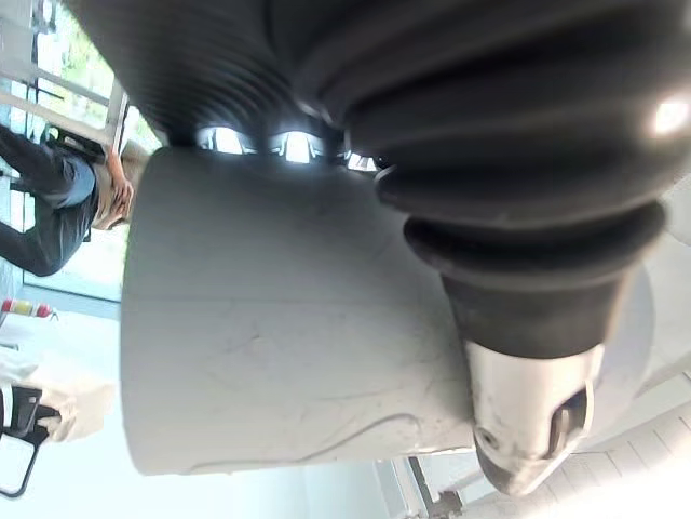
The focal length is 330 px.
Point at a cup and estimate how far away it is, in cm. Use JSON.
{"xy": [281, 324], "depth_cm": 7.4}
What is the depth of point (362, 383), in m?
0.077
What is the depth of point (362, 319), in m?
0.076
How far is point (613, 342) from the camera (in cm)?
8.7
